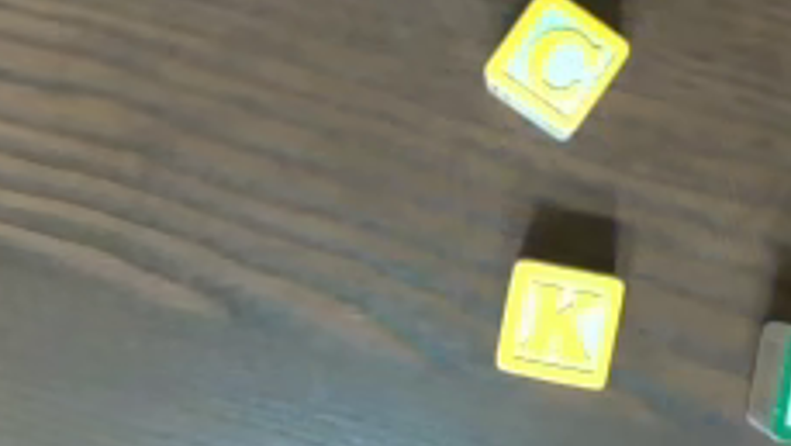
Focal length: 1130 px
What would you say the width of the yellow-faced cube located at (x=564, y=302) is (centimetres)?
2.9 centimeters
